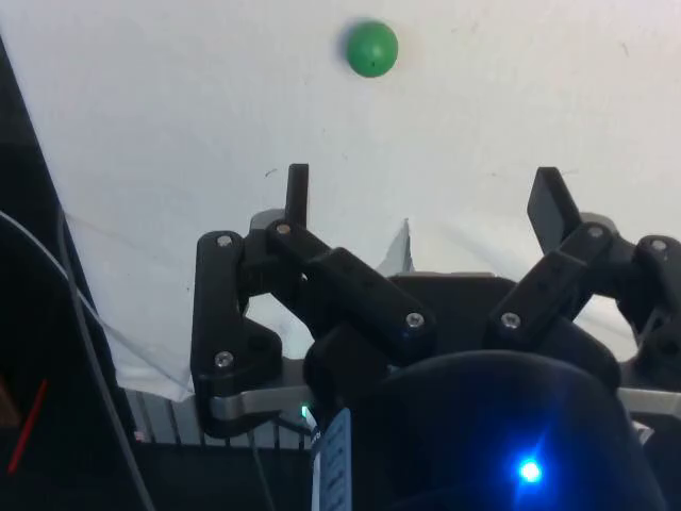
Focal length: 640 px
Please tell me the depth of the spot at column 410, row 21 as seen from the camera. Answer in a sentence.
That's 53.7 centimetres.
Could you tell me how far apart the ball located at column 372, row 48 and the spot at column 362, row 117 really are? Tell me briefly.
Approximately 9.5 centimetres.
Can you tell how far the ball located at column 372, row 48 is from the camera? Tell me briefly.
Estimated at 51.6 centimetres.
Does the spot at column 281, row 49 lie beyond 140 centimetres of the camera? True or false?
False
